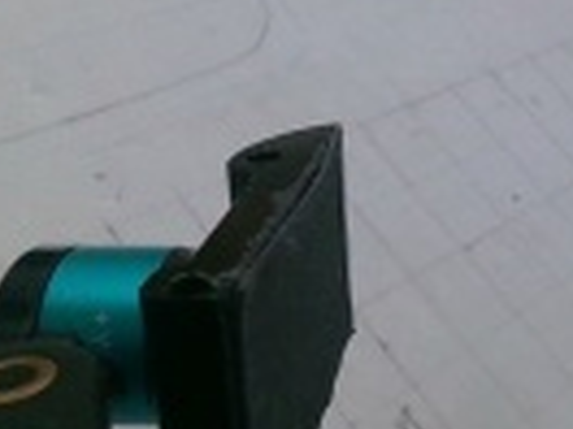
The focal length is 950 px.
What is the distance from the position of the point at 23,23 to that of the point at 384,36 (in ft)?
0.340

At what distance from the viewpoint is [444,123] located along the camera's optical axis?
284 mm

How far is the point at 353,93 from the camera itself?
28.1 cm

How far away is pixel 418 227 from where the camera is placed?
0.258 m

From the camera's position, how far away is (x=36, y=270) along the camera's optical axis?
0.087 meters

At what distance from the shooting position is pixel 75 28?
268mm

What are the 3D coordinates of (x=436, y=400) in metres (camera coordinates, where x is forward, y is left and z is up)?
(0.228, -0.036, -0.045)

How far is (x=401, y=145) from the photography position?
0.275 m

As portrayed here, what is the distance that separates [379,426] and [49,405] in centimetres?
16.0

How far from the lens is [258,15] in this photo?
290 millimetres

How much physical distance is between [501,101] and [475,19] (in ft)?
0.125

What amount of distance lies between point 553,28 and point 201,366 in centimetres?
28.5

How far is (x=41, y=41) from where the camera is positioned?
0.262 meters

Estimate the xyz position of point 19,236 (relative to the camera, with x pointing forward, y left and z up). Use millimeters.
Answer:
(228, 57, -4)

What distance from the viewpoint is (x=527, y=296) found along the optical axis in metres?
0.254

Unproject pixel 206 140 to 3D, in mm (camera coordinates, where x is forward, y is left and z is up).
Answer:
(257, 19, 20)
